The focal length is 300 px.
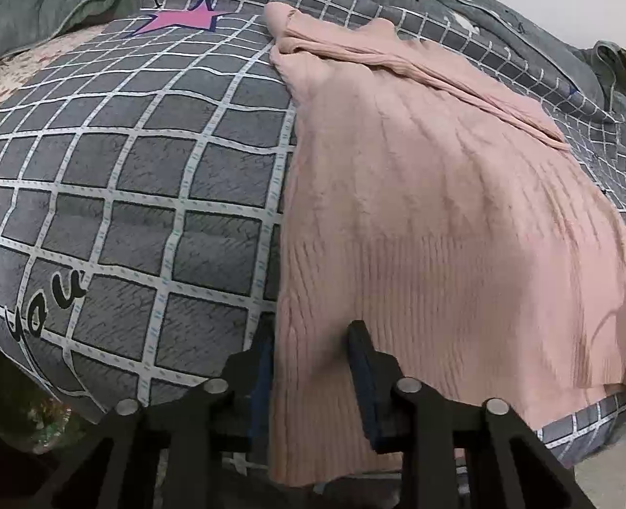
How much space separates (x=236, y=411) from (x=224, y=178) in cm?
10.3

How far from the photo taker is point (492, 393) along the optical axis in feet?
0.354

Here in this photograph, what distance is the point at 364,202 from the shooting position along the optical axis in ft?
0.415

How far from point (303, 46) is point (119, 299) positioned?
0.771 feet

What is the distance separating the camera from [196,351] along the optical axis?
0.361ft

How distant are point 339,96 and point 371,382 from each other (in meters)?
0.158

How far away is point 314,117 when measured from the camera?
0.151 m

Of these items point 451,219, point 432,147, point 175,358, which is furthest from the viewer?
point 432,147

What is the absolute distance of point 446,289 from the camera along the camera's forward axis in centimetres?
12.1

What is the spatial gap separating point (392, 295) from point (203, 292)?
79mm

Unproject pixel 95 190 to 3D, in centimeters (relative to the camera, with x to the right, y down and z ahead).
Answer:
(-11.2, -3.3, 12.2)

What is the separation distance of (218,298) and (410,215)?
9.1 centimetres

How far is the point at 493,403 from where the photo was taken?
0.211ft

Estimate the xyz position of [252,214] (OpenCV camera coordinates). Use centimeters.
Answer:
(-2.7, -1.8, 13.0)

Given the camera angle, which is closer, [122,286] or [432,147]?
[122,286]

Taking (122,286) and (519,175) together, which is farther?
(519,175)

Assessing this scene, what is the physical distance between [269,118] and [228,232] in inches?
2.94

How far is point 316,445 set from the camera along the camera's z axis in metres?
0.094

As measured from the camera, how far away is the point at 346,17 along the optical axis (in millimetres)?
367

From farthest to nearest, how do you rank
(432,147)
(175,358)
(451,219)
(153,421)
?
1. (432,147)
2. (451,219)
3. (175,358)
4. (153,421)

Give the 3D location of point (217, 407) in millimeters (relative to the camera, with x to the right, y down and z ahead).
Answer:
(-25, 40, 68)

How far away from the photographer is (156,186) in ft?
0.419

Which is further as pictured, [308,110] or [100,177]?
[308,110]
